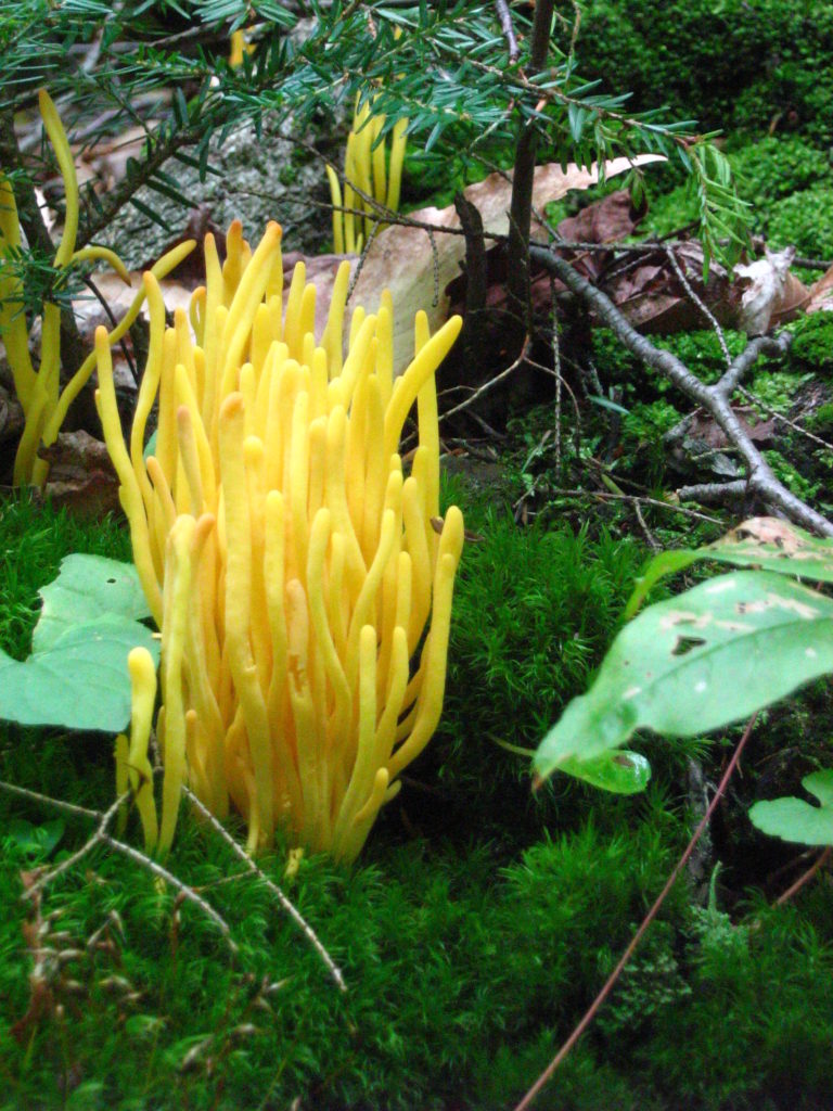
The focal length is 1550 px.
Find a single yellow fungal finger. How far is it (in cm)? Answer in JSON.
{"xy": [141, 739], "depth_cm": 21.4}
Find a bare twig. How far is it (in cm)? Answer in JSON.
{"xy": [271, 889], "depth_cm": 21.9}
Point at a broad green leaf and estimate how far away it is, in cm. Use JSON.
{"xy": [88, 597], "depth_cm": 25.5}
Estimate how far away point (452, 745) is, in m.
0.260
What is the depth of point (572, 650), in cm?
26.1
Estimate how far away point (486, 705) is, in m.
0.262
